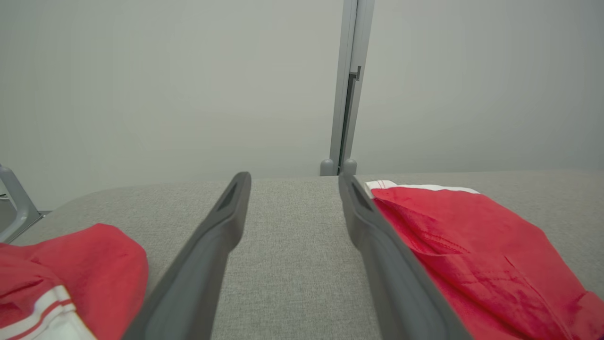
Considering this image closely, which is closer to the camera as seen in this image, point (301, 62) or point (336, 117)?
point (301, 62)

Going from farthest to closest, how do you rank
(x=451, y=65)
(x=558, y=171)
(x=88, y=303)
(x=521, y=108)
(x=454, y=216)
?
(x=521, y=108) > (x=451, y=65) > (x=558, y=171) > (x=454, y=216) > (x=88, y=303)

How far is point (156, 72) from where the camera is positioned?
1.750 ft

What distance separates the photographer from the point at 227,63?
53.7 centimetres

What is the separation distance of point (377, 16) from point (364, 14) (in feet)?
0.099

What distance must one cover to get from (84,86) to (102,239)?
555mm

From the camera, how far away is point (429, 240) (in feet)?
0.612

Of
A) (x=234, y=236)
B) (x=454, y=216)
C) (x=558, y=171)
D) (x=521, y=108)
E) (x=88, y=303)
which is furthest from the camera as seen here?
(x=521, y=108)

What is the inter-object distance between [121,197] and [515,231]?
0.488m

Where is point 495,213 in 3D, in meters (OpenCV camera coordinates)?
(0.185, 0.047, 0.213)

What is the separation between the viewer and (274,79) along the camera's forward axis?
1.843ft

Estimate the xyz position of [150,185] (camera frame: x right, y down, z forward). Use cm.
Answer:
(-24.8, 3.7, 37.8)

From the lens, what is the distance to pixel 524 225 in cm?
20.7

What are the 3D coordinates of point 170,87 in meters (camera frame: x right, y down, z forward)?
(-0.315, -0.185, 0.552)

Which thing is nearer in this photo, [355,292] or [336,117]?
[355,292]

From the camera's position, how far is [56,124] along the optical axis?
1.871ft

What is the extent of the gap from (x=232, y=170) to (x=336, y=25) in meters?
0.463

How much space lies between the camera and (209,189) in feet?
1.173

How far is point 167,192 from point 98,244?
0.172 meters

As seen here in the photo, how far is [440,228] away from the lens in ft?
0.633

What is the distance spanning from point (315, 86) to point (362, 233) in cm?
54.4

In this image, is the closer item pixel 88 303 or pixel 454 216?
pixel 88 303

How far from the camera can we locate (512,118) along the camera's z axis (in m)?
0.651
